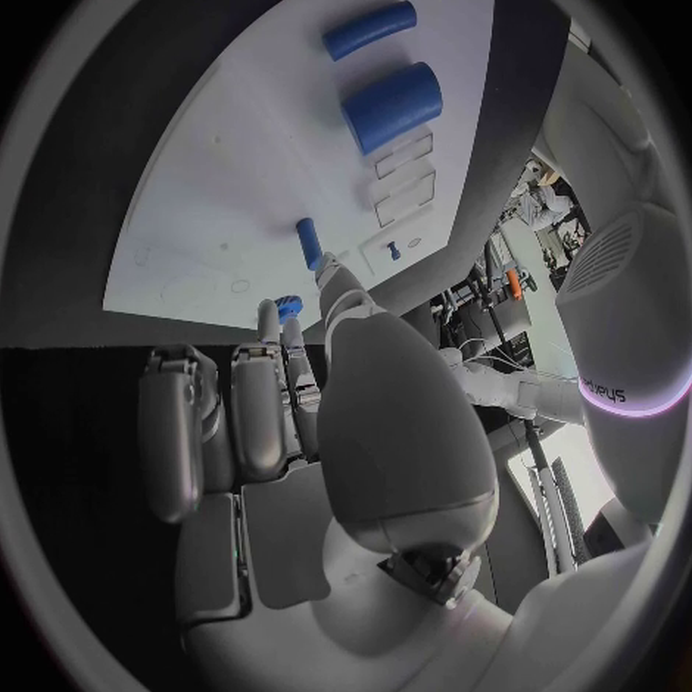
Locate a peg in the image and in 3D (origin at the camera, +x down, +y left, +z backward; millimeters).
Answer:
(311, 242), at (-70, 29, -156)

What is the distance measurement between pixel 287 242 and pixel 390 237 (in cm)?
14.0

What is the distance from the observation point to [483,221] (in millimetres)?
327

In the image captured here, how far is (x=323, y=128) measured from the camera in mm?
104

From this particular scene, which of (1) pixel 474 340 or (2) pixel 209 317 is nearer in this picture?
(2) pixel 209 317

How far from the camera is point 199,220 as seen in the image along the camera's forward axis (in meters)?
0.11

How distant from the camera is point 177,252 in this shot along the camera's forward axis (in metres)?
0.11

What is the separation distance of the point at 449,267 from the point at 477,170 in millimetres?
347

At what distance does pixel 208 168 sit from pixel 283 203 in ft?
0.23

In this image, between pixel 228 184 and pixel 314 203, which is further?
pixel 314 203

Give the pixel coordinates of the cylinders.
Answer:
(393, 108)

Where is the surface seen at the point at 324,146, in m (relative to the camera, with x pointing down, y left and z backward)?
(-0.118, 0.015, -0.117)

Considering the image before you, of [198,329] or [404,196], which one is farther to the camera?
[198,329]

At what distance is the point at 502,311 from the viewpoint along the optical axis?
1302 mm

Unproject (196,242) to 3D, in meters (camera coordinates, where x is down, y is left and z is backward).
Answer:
(-0.066, 0.118, -0.120)

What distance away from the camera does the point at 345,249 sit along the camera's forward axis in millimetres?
248

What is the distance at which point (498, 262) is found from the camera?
1359mm

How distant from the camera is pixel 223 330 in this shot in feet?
0.95

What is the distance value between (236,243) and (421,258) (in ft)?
1.12
